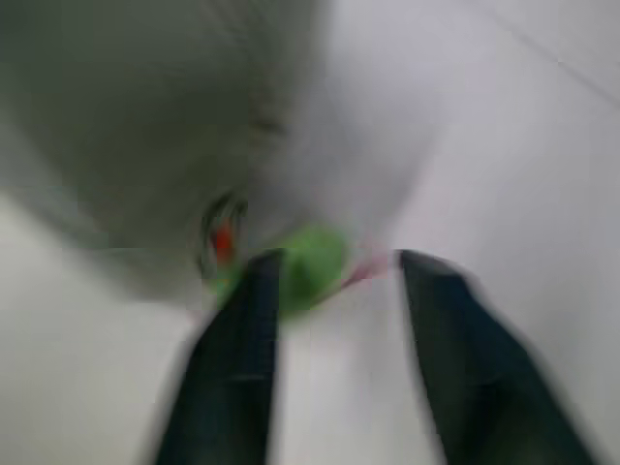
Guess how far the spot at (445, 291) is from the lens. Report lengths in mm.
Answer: 74
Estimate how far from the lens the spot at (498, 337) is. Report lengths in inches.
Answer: 2.6
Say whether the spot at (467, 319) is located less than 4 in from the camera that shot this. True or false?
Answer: True
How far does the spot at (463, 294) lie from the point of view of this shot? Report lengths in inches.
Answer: 2.9
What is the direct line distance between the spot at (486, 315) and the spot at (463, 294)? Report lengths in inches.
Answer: 0.2
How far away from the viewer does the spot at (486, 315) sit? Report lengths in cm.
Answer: 7.1
